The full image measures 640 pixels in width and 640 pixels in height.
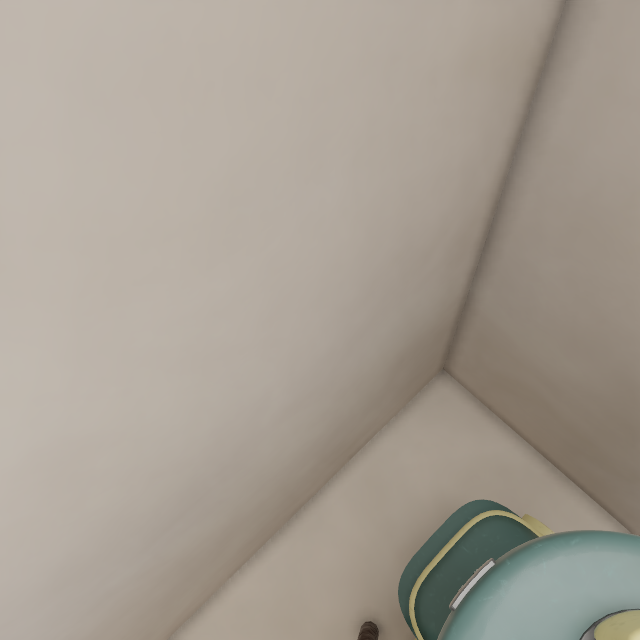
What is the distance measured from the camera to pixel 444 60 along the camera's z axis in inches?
13.96

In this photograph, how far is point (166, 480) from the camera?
1.696ft

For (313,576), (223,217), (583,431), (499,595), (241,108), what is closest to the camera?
(241,108)

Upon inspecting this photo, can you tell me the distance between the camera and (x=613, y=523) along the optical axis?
1167 millimetres

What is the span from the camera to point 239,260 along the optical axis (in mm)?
342

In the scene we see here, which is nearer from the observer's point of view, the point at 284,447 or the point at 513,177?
the point at 513,177

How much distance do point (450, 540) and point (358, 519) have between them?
1.153 ft

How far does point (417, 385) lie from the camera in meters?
1.291

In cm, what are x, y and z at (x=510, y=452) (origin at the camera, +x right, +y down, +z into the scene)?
(56.0, 39.0, 127.9)

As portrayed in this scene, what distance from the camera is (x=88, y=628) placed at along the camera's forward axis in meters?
0.676

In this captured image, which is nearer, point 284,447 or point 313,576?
point 284,447

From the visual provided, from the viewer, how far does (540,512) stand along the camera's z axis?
1203mm

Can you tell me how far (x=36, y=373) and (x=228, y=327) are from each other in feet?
0.507

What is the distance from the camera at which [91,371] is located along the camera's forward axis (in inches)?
12.20

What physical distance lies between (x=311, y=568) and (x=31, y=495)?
1.054 meters

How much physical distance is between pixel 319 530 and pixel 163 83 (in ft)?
4.201

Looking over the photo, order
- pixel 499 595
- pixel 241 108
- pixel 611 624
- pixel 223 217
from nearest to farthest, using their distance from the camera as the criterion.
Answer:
pixel 241 108 → pixel 223 217 → pixel 611 624 → pixel 499 595

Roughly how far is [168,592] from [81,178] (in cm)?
91.8

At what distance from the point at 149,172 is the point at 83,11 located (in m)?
0.078

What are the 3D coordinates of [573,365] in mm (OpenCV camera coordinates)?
(486, 87, 834)

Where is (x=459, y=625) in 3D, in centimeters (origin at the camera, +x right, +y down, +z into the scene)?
(12.1, 26.5, 37.7)

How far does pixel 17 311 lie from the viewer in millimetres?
239

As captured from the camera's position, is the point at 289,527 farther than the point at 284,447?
Yes
